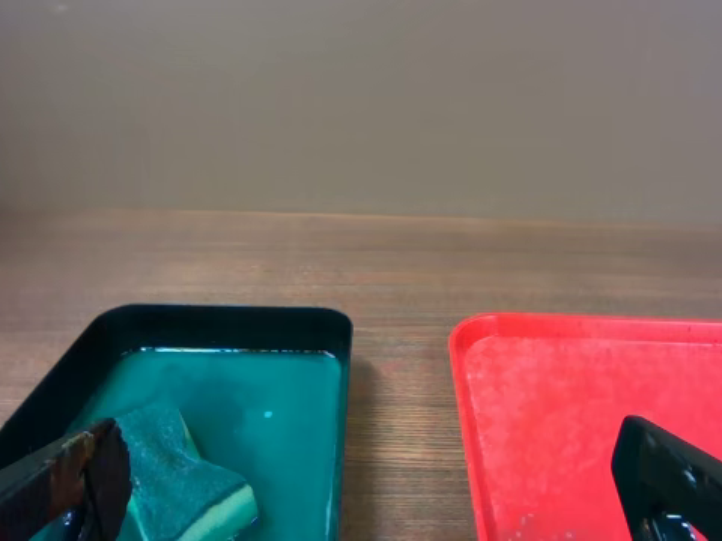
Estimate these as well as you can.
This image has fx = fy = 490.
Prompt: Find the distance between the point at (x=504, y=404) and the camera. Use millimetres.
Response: 328 millimetres.

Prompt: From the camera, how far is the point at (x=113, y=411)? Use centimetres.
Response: 32 centimetres.

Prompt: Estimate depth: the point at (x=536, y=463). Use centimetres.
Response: 29 centimetres.

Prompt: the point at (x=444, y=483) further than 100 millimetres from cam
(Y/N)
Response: Y.

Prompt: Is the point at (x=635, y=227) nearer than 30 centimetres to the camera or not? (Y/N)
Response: N.

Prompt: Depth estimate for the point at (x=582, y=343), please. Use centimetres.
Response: 38 centimetres.

